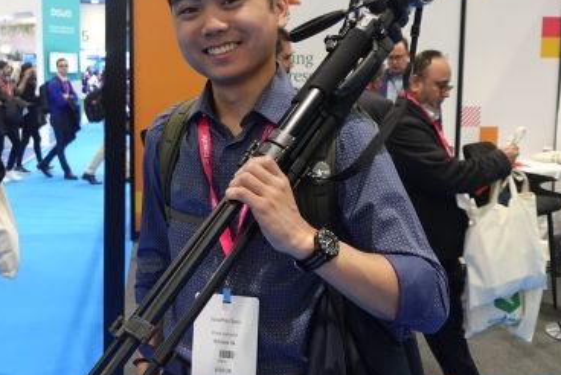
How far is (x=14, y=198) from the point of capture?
7180 millimetres

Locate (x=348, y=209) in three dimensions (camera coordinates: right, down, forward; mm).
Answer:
(100, 32, 970)

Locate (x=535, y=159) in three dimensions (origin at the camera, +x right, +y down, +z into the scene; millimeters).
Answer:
(1858, -216, 4798)

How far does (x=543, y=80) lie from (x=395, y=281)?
5650 millimetres

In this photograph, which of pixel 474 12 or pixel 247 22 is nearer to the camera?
pixel 247 22

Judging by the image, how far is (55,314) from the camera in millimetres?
3943

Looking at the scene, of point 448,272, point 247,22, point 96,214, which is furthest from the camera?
point 96,214

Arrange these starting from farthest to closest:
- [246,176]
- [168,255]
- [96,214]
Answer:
[96,214] → [168,255] → [246,176]

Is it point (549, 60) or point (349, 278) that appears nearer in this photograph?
point (349, 278)

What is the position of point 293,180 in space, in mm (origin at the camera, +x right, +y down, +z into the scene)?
(16, -10, 864)

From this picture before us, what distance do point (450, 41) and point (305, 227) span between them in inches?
207

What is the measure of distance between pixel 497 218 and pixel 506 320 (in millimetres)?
479

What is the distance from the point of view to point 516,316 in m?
2.83

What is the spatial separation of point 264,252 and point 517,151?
1.98 meters

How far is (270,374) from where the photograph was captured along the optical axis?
103cm

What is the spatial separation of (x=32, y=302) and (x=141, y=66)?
2070 mm

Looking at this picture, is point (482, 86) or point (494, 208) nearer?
point (494, 208)

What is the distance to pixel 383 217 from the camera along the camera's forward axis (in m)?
0.95

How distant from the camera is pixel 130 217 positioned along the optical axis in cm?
591

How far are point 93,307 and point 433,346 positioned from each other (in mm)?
2286

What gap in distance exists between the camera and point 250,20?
952 millimetres

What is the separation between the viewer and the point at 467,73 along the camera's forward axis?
5782 millimetres

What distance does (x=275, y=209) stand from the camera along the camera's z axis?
80cm
